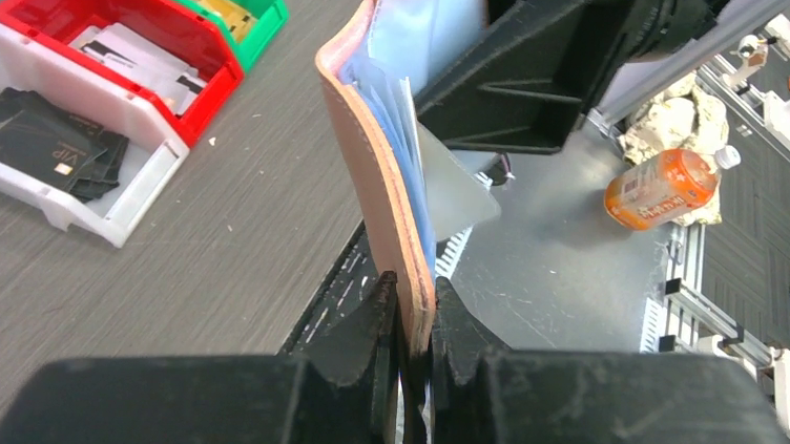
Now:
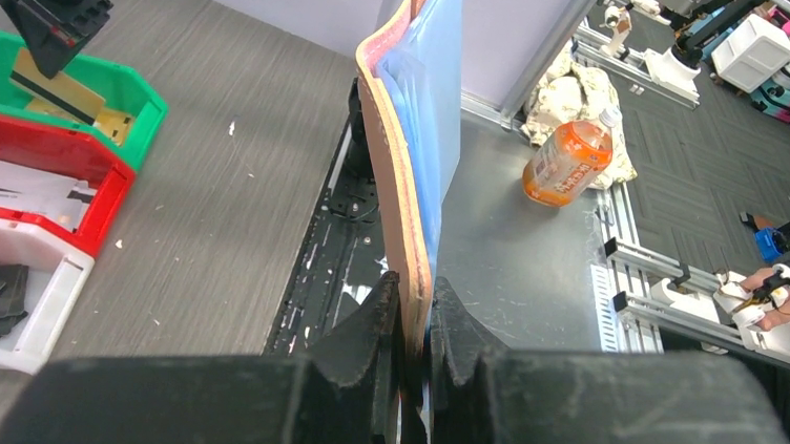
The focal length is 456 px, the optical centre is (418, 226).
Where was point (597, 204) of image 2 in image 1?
[670, 238]
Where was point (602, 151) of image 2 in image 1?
[703, 190]
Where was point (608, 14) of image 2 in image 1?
[745, 42]
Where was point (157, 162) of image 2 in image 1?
[264, 69]
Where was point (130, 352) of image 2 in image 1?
[200, 249]
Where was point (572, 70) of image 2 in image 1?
[691, 93]
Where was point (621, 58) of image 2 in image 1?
[738, 92]
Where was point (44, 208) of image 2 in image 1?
[154, 85]
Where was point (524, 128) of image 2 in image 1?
[622, 139]
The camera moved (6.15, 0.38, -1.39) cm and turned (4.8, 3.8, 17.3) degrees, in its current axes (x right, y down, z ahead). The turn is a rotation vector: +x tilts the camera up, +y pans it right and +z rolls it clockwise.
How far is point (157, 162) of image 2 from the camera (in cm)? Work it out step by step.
In image 1: (264, 69)
Lens distortion: small
Corrected for the turn = (264, 69) rotated by (-4.8, -3.8, -17.3) degrees = (199, 164)
Disparity in x = 199 - 157 = 42 px
Pixels from centre = 199 - 418 = -219 px
Depth = (focal length * move right - pixels from centre * move ahead) / disparity = (456 * 6.15 - (-219) * (-1.39)) / 42 = (2804.4 - 304.41) / 42 = 2499.99 / 42 = 59.5 cm
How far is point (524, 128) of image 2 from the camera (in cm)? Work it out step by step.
In image 1: (622, 139)
Lens distortion: small
Corrected for the turn = (622, 139) rotated by (-4.8, -3.8, -17.3) degrees = (556, 129)
Disparity in x = 556 - 524 = 32 px
Pixels from centre = 556 - 418 = 138 px
Depth = (focal length * move right - pixels from centre * move ahead) / disparity = (456 * 6.15 - 138 * (-1.39)) / 32 = (2804.4 - (-191.82)) / 32 = 2996.22 / 32 = 93.6 cm
